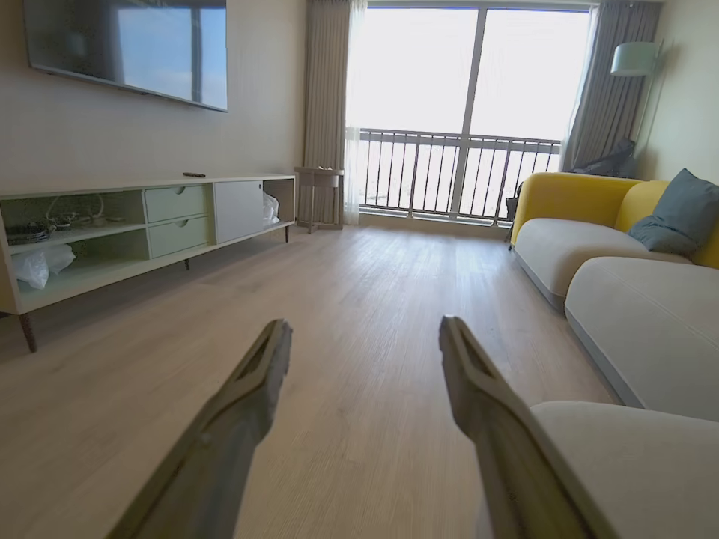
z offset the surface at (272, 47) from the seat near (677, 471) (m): 2.40
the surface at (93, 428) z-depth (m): 0.86
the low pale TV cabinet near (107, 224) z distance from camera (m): 1.36
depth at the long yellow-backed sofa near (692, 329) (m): 0.79
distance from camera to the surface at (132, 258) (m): 1.50
